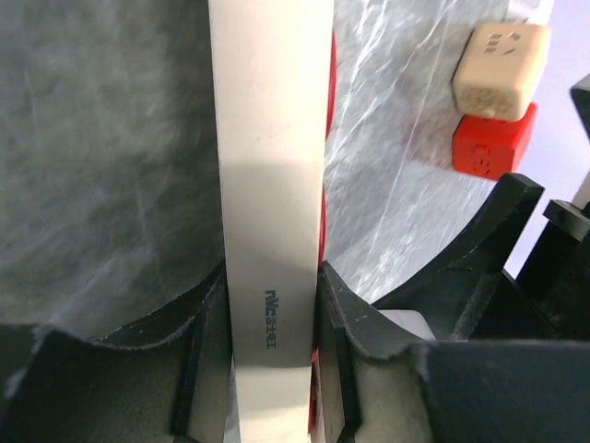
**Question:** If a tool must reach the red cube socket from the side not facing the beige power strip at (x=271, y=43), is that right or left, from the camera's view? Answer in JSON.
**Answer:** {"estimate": "right"}

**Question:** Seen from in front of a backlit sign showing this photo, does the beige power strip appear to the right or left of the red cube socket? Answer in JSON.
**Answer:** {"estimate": "left"}

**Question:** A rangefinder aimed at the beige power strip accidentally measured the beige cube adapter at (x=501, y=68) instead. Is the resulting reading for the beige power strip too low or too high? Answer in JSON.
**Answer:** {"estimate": "too high"}

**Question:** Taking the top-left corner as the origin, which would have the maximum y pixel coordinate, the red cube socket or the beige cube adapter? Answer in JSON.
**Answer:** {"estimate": "the red cube socket"}

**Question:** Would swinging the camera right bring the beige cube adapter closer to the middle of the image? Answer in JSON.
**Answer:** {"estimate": "yes"}

